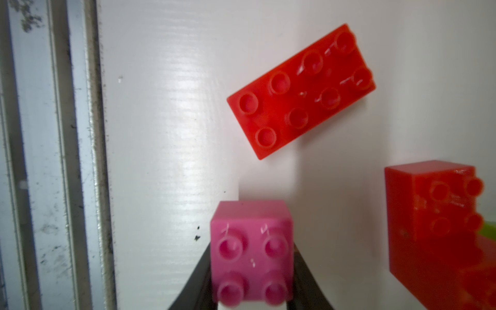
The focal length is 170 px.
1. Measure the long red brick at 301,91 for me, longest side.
6.2 centimetres
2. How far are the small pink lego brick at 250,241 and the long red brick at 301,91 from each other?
6.4 centimetres
